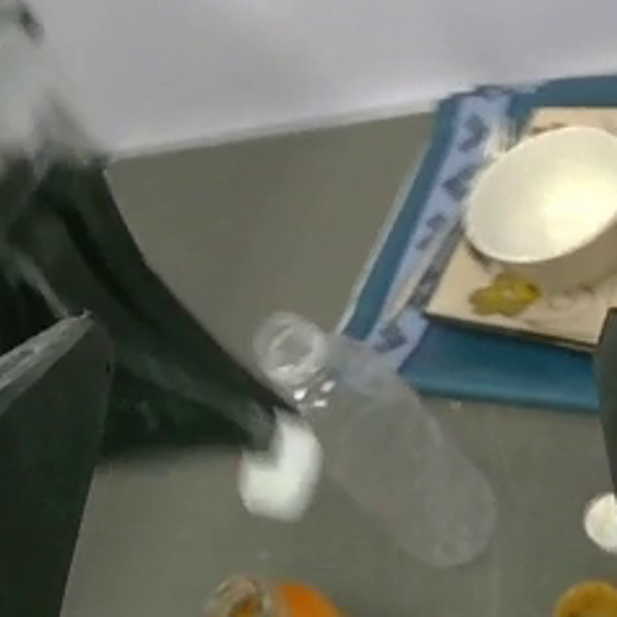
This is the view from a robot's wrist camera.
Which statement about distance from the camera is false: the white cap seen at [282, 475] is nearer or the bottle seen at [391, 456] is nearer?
the bottle is nearer
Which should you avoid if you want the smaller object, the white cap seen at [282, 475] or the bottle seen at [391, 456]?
the bottle
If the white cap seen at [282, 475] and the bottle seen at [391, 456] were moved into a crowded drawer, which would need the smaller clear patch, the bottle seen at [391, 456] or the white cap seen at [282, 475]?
the white cap
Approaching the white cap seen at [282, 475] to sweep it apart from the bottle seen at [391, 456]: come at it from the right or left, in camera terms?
right
